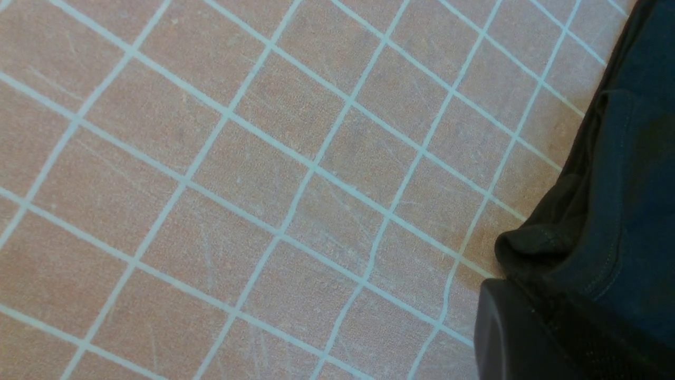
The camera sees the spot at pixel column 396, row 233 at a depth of 10.0in.
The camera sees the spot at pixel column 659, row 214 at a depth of 11.3in.
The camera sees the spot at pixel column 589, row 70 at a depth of 11.9in.
